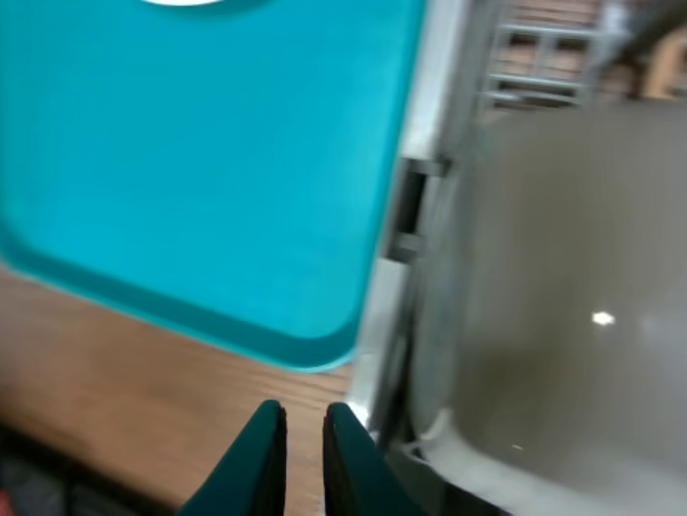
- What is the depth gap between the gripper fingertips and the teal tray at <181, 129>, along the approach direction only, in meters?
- 0.20 m ahead.
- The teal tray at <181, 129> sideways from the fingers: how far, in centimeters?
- Close to 7 cm left.
